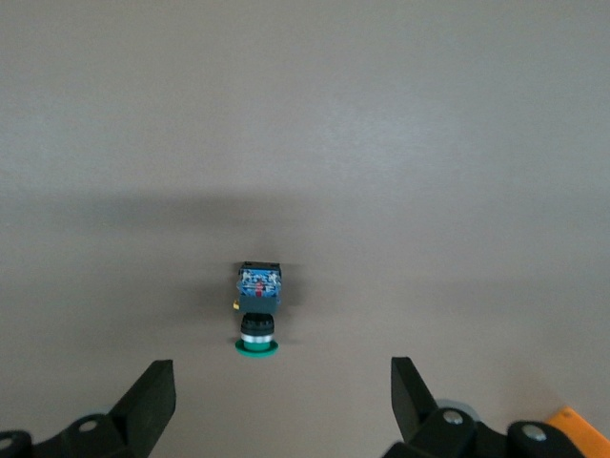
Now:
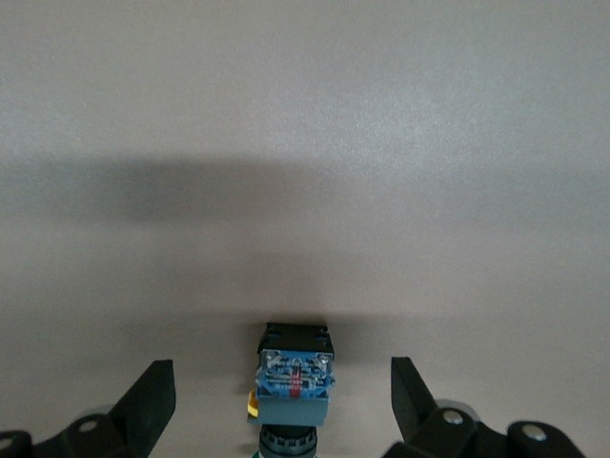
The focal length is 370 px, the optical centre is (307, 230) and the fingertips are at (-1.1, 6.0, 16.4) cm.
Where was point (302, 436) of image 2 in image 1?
[264, 320]
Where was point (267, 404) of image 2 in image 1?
[244, 300]
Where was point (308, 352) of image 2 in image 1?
[265, 270]
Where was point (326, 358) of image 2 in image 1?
[275, 274]
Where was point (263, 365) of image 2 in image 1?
[241, 278]
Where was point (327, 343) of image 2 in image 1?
[277, 268]
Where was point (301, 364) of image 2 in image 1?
[261, 277]
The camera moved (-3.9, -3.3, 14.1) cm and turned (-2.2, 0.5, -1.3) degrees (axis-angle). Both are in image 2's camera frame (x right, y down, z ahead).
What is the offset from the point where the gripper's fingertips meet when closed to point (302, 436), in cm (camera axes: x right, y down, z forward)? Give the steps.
Same point in image 1: (264, 320)
Lens distortion: small
With the camera's turn undone = (264, 320) rotated by (2.2, -0.5, 1.3) degrees = (259, 304)
Parallax in y = 304 - 436 = -132 px
Pixels from centre = 304 - 230 = 74 px
Depth = (focal length * move down - pixels from centre * move ahead) / parallax = (370 * (-3.3) - 74 * 14.1) / (-132) = (-1221 - 1043.4) / (-132) = -2264.4 / (-132) = 17.2 cm
Right of the camera = (x - centre x) * depth / focal length = (302 - 307) * 17.2 / 370 = -0.2 cm
Down from the camera = (y - centre y) * depth / focal length = (436 - 230) * 17.2 / 370 = 9.6 cm
From the fingertips = (right, down, depth) - fingertips = (-0.2, 9.6, 17.2) - (-1.1, 6.0, 16.4) = (0.9, 3.6, 0.8) cm
Between the fingers? no
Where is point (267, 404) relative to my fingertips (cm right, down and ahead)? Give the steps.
Same point in image 1: (244, 300)
Lens distortion: small
With the camera's turn undone = (244, 300) rotated by (2.2, -0.5, 1.3) degrees = (240, 284)
Parallax in y = 284 - 404 = -120 px
Pixels from centre = 284 - 230 = 54 px
Depth = (focal length * move down - pixels from centre * move ahead) / parallax = (370 * (-3.3) - 54 * 14.1) / (-120) = (-1221 - 761.4) / (-120) = -1982.4 / (-120) = 16.5 cm
Right of the camera = (x - centre x) * depth / focal length = (267 - 307) * 16.5 / 370 = -1.8 cm
Down from the camera = (y - centre y) * depth / focal length = (404 - 230) * 16.5 / 370 = 7.8 cm
From the fingertips = (right, down, depth) - fingertips = (-1.8, 7.8, 16.5) - (-1.1, 6.0, 16.4) = (-0.7, 1.8, 0.1) cm
Between the fingers? no
